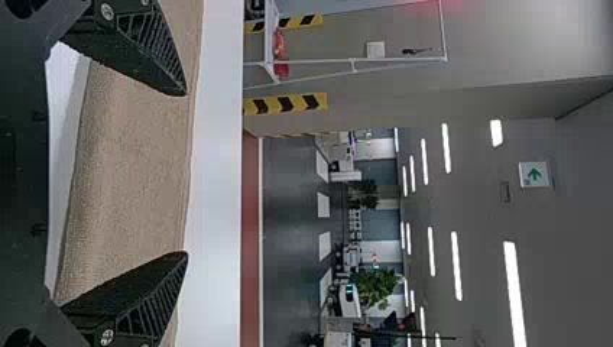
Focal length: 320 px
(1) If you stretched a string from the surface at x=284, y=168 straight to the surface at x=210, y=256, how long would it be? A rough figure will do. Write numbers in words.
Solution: Three hundred seventy centimetres
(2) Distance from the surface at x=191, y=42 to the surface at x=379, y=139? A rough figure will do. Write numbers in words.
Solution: One thousand thirty-seven centimetres
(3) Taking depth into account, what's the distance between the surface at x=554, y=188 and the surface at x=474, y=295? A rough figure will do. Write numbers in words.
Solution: Two hundred ninety-seven centimetres
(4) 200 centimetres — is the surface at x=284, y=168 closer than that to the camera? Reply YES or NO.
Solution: NO
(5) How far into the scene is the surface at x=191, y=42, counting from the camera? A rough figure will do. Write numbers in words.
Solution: Forty-five centimetres
